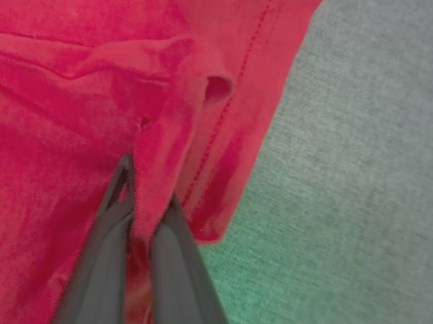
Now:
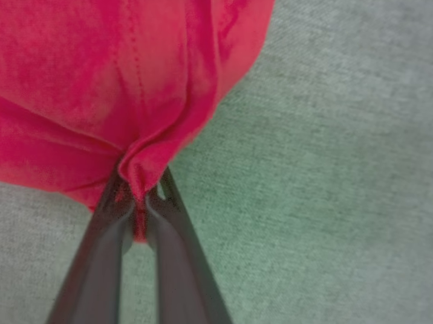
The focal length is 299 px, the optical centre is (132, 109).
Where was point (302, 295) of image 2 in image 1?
out of view
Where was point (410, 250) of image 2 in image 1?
out of view
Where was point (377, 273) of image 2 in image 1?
out of view
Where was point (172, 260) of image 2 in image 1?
on the gripper
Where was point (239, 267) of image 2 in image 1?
out of view
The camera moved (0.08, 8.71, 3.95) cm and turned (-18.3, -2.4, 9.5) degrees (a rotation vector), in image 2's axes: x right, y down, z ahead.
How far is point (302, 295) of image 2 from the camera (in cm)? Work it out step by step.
Match in image 1: out of view, so can't triangulate
Depth ≈ 10.3 cm
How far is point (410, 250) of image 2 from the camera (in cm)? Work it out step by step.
Match in image 1: out of view, so can't triangulate
Depth ≈ 9.6 cm
